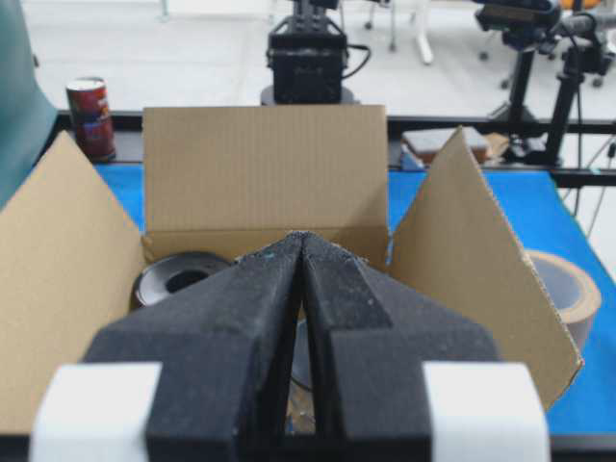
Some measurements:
I'd like to know which is nearer the camera: the spot at 316,158 or the spot at 66,378. -> spot at 66,378
Relative to the spot at 524,437, how far back does the spot at 154,284 sit? In millimeters, please. Digits only. -> 420
Can you tell how much farther the camera is from the spot at 320,199 than from the spot at 190,317? In millimeters, please. Digits only. -> 434
Using depth, how far is the spot at 316,158 from the spot at 154,284? In millimeters, please. Digits only. -> 168
Distance, the spot at 66,378 to the spot at 524,437? In millimeters, please. Digits only. -> 50
Give the 3D distance separating the spot at 190,317 and the spot at 282,157. In millimeters, please. Digits only. -> 436
Find the distance between the spot at 282,157 and the camera. In millimeters, please. Digits only. -> 513
